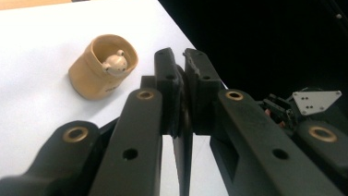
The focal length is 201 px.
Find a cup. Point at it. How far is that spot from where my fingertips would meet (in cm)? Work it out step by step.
Where the fingertips would meet: at (174, 76), depth ≈ 10.8 cm
Cup: at (101, 68), depth ≈ 26.4 cm
Forward = object depth − fingertip depth = 26.4 − 10.8 = 15.6 cm
Right of the fingertips ≈ -8.9 cm
Down from the fingertips ≈ -1.7 cm
Distance = √(forward² + right² + down²) = √(15.6² + (-8.9)² + (-1.7)²) = 18.0 cm
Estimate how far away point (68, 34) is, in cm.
34.8
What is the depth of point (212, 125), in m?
0.089
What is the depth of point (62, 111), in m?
0.279
